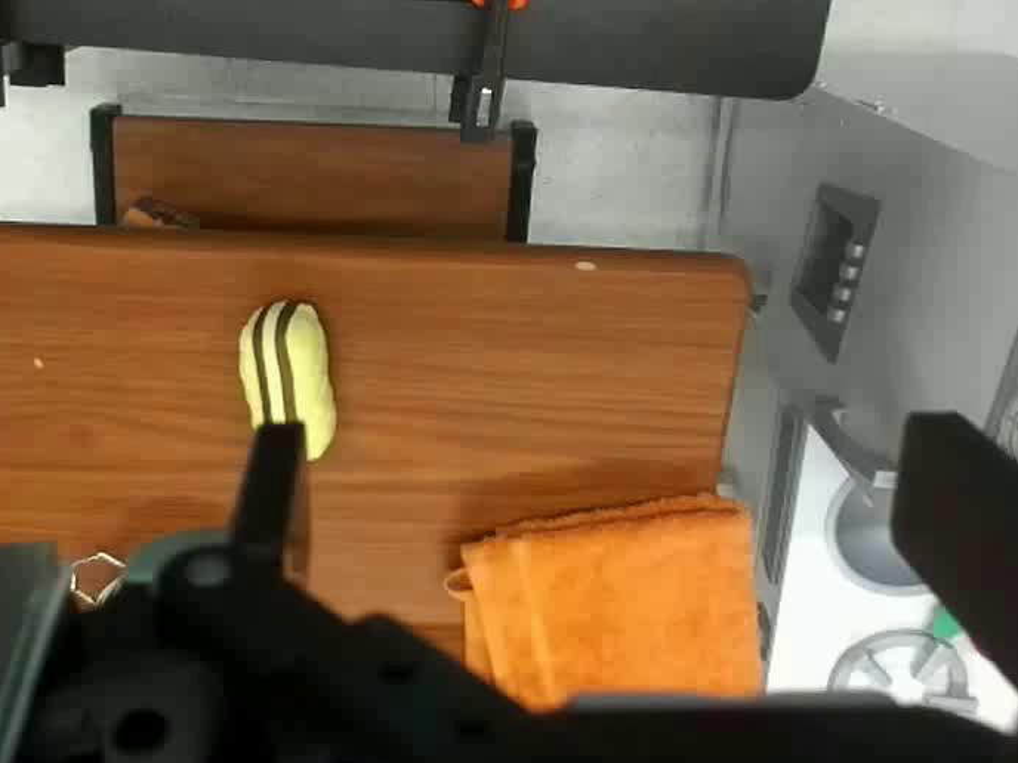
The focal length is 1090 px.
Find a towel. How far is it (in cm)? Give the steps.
Pixel: (622, 601)
Opposite edges: (464, 618), (756, 592)
Apparent size = sqrt((756 - 464)^2 + (618 - 592)^2) = 293 px
True size ≈ 18.2 cm
Depth = focal length * true size / apparent size = 1090 * 18.2 / 293 = 67.7 cm
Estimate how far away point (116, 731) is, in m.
0.112
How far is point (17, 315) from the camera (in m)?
0.637
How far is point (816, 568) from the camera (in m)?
1.065
